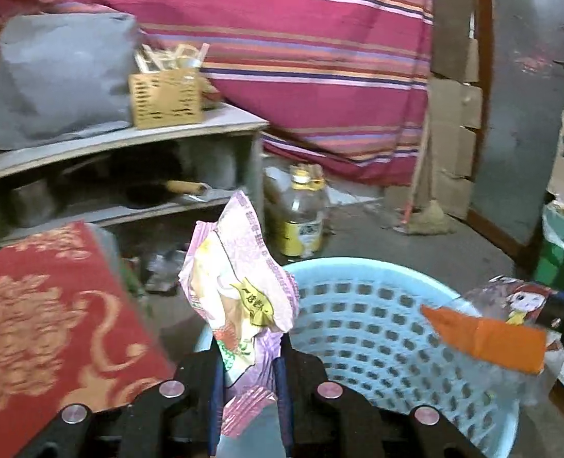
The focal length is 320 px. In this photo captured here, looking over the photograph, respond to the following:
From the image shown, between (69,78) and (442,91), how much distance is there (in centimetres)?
153.6

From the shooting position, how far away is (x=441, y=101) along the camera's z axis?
4.447 feet

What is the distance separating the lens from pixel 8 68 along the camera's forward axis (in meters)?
0.479

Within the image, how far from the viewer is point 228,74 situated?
3.040ft

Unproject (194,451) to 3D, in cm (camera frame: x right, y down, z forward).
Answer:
(-1.9, 5.0, 5.7)

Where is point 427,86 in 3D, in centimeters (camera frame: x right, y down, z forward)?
(70.7, -68.6, 131.0)

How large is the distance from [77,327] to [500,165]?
1653 mm

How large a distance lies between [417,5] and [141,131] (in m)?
1.274

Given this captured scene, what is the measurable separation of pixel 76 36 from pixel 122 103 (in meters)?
0.216

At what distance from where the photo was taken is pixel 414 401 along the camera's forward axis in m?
0.300

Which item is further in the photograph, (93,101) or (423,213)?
(423,213)

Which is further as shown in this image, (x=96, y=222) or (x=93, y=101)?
(x=96, y=222)

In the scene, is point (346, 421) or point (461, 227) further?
point (461, 227)

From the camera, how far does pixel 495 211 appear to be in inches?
52.32

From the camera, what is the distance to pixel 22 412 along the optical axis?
0.147 metres

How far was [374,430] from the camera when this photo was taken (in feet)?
0.190

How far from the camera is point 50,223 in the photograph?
2.199 feet

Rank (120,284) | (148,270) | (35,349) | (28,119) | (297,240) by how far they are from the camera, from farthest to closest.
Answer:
(297,240)
(148,270)
(28,119)
(120,284)
(35,349)

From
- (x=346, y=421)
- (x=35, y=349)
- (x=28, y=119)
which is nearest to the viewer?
(x=346, y=421)

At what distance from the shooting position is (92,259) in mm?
317

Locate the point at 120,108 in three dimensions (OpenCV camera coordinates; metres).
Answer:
(-0.362, -0.287, 0.630)

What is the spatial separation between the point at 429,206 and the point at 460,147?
367 mm

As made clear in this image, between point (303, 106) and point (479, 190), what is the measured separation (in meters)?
0.993
